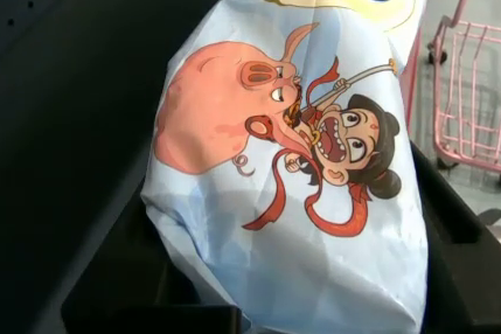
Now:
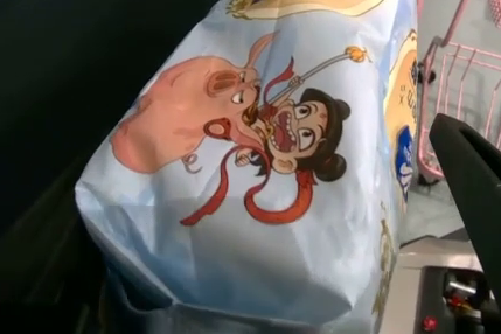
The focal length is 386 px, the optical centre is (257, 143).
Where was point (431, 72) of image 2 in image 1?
[442, 53]
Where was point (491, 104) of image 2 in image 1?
out of view
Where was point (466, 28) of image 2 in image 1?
[474, 2]
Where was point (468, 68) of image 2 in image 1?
[481, 45]
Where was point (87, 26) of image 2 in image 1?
[106, 45]
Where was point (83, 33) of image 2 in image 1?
[104, 52]
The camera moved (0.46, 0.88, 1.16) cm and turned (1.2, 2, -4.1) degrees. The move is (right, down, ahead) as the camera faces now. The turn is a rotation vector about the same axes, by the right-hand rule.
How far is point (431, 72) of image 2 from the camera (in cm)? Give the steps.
Same point in image 1: (442, 53)
Lens distortion: small
Without the rotation = (442, 53) rotated by (-1.2, -2, 4.1) degrees = (430, 76)
Shift in y = 76 - 72 = 4 px, too small to triangulate
Estimated depth ~ 165.2 cm
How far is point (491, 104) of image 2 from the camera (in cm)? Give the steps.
Same point in image 1: out of view, so can't triangulate
Estimated depth ~ 160.8 cm
